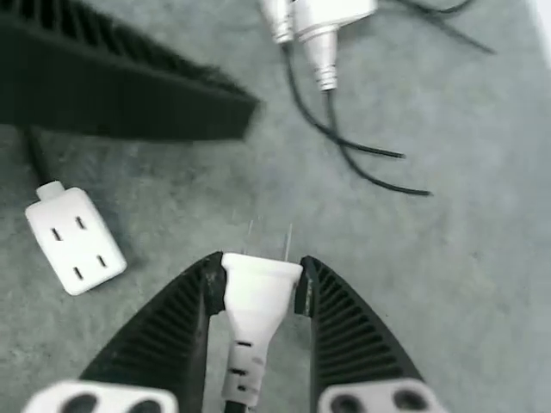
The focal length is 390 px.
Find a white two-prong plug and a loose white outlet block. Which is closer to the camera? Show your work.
White two-prong plug: pixel (256, 297), depth: about 11.9 cm
Loose white outlet block: pixel (73, 240), depth: about 20.0 cm
Comparison: 11.9 < 20.0
Answer: white two-prong plug
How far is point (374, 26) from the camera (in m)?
0.29
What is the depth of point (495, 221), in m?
0.33
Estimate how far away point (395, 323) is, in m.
0.29
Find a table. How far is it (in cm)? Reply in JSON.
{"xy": [448, 258], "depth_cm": 31.0}
